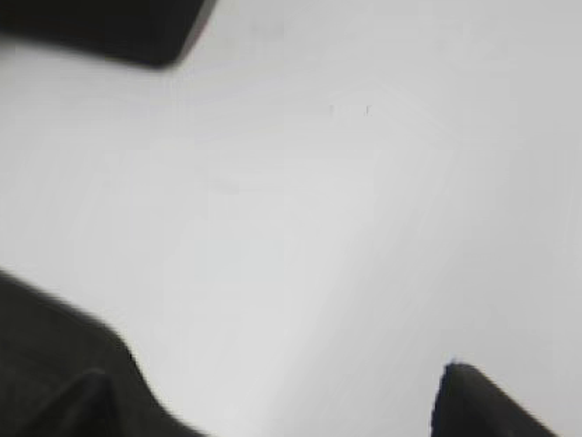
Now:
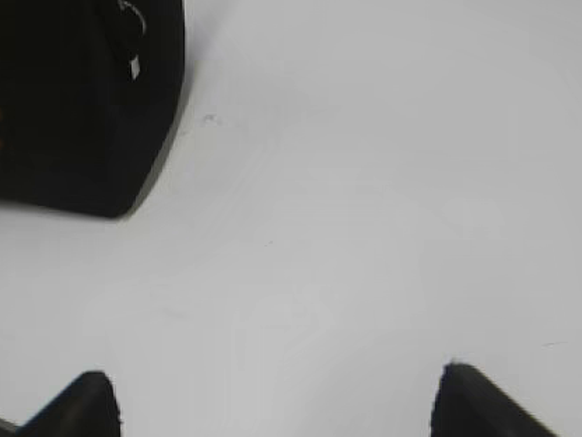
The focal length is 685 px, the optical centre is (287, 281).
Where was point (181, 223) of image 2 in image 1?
[236, 75]
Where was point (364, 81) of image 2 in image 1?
out of view
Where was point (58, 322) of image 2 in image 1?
[99, 188]
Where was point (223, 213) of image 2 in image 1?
[285, 65]
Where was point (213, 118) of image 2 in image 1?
out of view
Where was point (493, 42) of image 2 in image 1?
out of view
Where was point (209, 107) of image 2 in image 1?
out of view
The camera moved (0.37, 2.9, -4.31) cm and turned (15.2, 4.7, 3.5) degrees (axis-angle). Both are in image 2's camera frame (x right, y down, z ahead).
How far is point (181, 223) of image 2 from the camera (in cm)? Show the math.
In image 1: (236, 75)
Lens distortion: small
With the camera's turn undone = (236, 75) rotated by (-15.2, -4.7, -3.5) degrees = (175, 267)
Parallax in y = 267 - 223 = 44 px
Pixels from centre = 267 - 281 = -14 px
Depth = (focal length * move down - pixels from centre * move ahead) / parallax = (685 * 2.9 - (-14) * (-4.31)) / 44 = (1986.5 - 60.34) / 44 = 1926.16 / 44 = 43.8 cm
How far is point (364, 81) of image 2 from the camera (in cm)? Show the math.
In image 1: out of view, so can't triangulate
Depth by eye ≈ 50.7 cm
